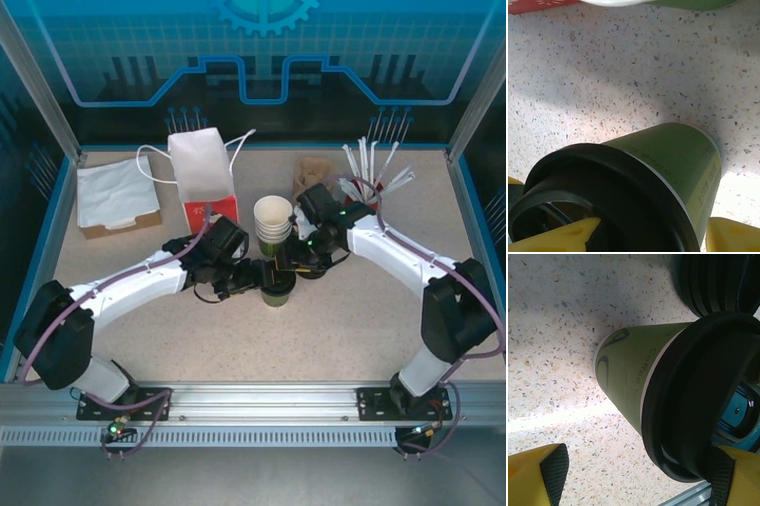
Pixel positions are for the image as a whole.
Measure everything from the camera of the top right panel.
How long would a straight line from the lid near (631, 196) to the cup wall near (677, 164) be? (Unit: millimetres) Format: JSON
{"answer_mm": 35}

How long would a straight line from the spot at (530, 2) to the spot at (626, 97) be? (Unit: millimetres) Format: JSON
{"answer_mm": 99}

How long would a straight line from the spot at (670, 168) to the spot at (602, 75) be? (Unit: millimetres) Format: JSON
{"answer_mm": 133}

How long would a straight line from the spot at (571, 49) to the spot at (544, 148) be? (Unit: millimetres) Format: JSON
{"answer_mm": 112}

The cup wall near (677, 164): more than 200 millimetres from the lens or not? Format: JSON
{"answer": false}

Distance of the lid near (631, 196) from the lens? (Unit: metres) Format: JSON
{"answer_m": 0.091}

